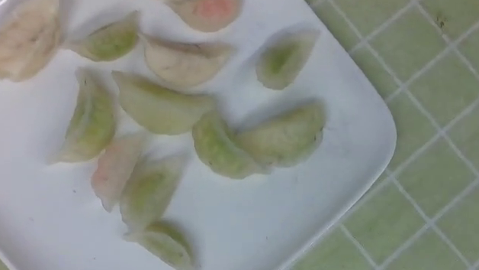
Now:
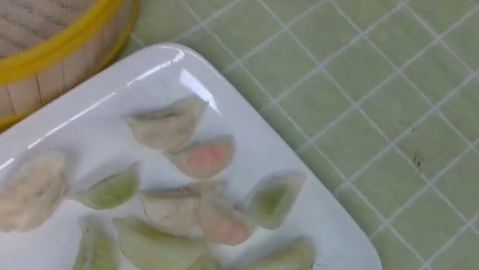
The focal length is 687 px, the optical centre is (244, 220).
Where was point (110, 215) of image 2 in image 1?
[110, 68]
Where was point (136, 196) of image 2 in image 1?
[136, 48]
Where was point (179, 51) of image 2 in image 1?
out of view
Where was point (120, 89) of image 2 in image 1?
out of view
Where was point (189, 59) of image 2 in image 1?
out of view
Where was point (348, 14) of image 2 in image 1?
out of view
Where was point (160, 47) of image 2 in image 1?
out of view
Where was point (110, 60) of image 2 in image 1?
out of view
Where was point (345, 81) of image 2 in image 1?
out of view
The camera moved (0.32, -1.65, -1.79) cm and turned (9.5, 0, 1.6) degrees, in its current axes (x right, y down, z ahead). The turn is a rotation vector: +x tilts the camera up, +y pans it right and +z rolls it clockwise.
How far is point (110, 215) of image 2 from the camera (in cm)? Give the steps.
Same point in image 1: (110, 68)
Lens distortion: small
Without the rotation = (110, 68) rotated by (-9.5, 0, -1.6) degrees = (110, 188)
Disparity in y = 188 − 215 = -27 px
Pixels from centre = 188 − 220 = -32 px
Depth = (focal length × move down − pixels from centre × move ahead) / disparity = (687 × (-1.65) − (-32) × (-1.79)) / (-27) = (-1133.55 − 57.28) / (-27) = -1190.83 / (-27) = 44.1 cm
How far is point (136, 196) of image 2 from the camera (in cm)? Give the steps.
Same point in image 1: (136, 48)
Lens distortion: small
Without the rotation = (136, 48) rotated by (-9.5, 0, -1.6) degrees = (136, 168)
Disparity in y = 168 − 196 = -28 px
Pixels from centre = 168 − 220 = -52 px
Depth = (focal length × move down − pixels from centre × move ahead) / disparity = (687 × (-1.65) − (-52) × (-1.79)) / (-28) = (-1133.55 − 93.08) / (-28) = -1226.63 / (-28) = 43.8 cm
